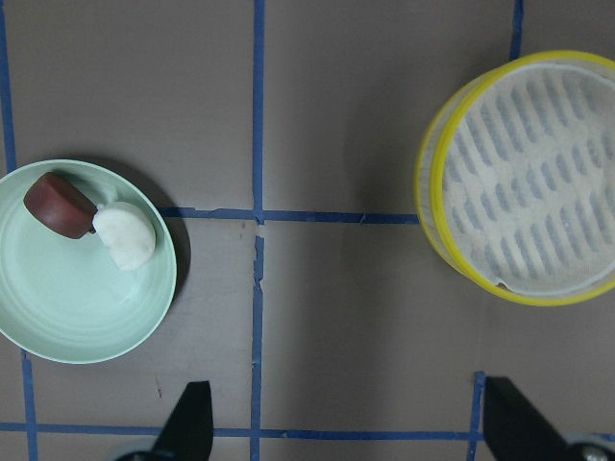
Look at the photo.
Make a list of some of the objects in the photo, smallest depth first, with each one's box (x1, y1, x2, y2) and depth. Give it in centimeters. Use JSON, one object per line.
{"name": "yellow rimmed white basket", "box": [414, 51, 615, 305], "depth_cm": 42.3}
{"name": "light green plate", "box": [0, 160, 177, 363], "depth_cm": 45.8}

